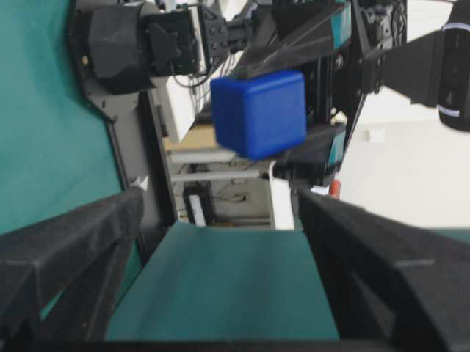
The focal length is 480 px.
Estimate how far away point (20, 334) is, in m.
0.079
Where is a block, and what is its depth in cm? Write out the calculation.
Position in the image: (258, 111)
Edges: (212, 121), (305, 112)
Size in the image = √((305 − 212)² + (121 − 112)²) = 93 px
True size ≈ 5.4 cm
Depth = focal length × true size ÷ size in the image = 480 × 5.4 ÷ 93 = 27.9 cm
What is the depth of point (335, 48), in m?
0.305
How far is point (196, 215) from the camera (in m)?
2.117
